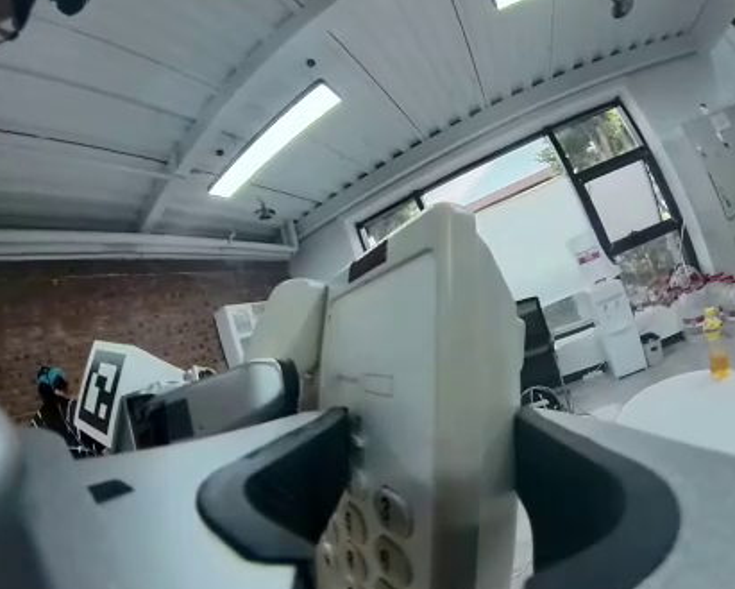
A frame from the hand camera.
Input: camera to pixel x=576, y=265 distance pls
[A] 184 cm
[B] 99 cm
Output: A
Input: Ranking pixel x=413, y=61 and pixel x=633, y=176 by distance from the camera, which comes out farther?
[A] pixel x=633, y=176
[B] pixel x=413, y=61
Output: A
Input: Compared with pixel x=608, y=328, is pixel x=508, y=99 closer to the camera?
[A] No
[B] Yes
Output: A
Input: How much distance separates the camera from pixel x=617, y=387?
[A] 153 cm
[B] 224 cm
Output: A
